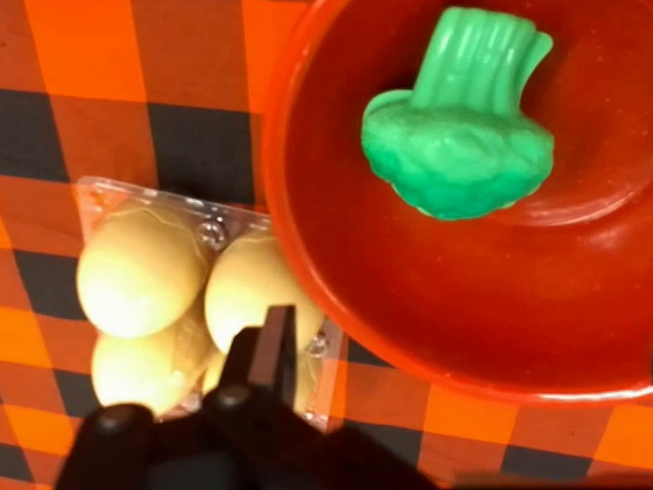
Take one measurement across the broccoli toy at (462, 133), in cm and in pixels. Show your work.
Physical size ≈ 6.2 cm
Edge pixels: (406, 203), (544, 34)
Apparent size = √((544 - 406)² + (203 - 34)²) = 218 px
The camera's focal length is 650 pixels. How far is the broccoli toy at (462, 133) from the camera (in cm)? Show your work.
Distance = focal length · physical size / apparent size = 650 · 6.2 / 218 = 18.5 cm
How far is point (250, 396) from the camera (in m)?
0.11
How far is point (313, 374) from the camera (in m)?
0.26
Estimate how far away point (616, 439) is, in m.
0.30
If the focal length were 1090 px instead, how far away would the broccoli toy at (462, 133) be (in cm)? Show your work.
Distance = focal length · physical size / apparent size = 1090 · 6.2 / 218 = 31.0 cm
